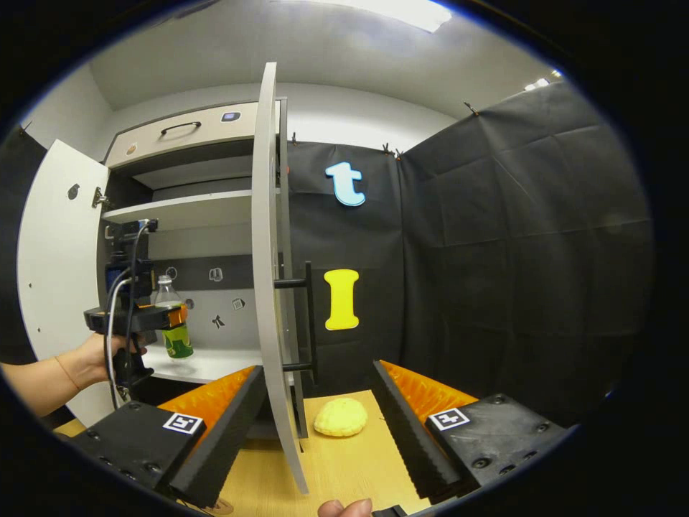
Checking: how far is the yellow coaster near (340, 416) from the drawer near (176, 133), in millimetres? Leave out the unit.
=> 948
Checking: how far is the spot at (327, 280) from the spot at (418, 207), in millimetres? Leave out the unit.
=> 621
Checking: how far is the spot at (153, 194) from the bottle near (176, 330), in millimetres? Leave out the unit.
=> 638
